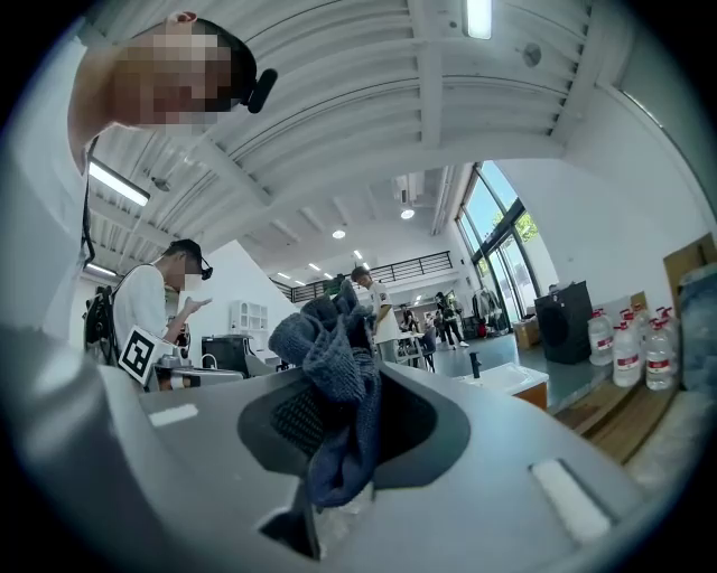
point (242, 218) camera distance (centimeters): 183
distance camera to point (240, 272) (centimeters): 375
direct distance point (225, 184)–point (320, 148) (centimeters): 117
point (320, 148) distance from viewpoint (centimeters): 140
